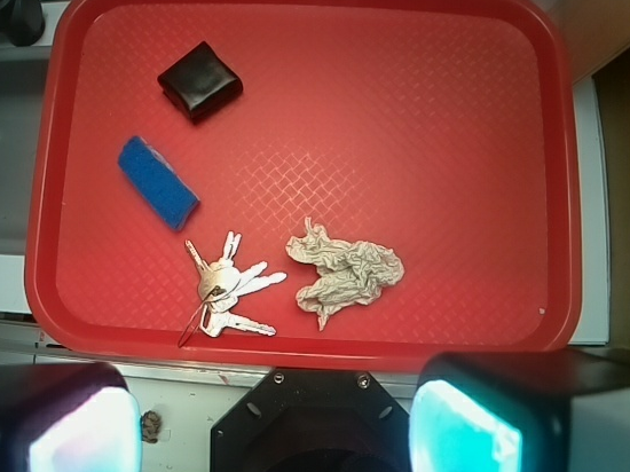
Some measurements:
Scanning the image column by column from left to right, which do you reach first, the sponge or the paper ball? the sponge
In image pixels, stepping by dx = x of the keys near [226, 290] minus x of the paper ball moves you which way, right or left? left
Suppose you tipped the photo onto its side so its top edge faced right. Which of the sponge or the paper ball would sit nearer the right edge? the sponge
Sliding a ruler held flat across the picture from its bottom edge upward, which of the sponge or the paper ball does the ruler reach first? the paper ball
